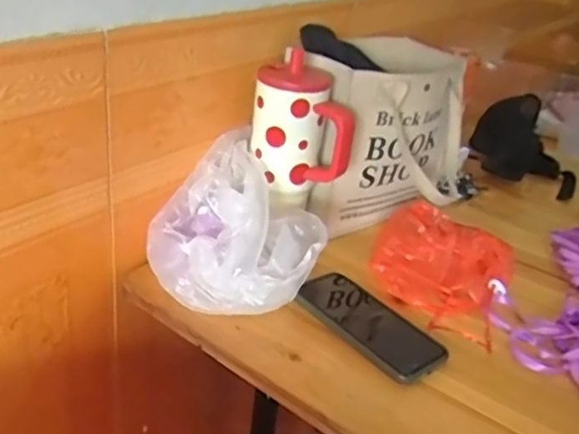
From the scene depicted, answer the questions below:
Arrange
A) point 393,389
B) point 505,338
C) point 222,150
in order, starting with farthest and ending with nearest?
point 222,150 > point 505,338 > point 393,389

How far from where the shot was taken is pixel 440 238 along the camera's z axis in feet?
2.593

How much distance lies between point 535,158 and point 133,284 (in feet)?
2.480

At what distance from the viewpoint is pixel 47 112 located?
54.1cm

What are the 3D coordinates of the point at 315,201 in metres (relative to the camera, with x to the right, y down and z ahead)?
(0.033, -0.020, 0.786)

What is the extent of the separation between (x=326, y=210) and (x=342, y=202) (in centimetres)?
2.4

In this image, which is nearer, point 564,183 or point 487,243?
point 487,243

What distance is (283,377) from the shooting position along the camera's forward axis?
57.5cm

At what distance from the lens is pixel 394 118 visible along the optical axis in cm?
75.3

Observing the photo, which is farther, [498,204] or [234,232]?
[498,204]

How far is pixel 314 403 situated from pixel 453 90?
45.7 cm

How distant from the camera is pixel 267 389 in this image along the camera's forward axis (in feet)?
1.878

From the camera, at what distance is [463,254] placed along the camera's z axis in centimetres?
77.9

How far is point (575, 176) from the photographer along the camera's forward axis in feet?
3.425

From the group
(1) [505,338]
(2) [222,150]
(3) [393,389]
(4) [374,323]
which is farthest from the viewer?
(4) [374,323]

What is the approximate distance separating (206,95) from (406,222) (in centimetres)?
29.8

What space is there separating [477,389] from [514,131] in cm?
62.5

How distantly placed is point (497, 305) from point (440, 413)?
0.643 feet

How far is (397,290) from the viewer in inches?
27.81

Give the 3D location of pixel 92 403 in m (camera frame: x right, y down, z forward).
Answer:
(-0.244, 0.230, 0.745)

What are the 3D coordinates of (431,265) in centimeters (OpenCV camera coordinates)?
(17.3, 5.9, 74.5)

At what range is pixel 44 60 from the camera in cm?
51.7

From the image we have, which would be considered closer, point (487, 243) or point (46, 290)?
point (46, 290)
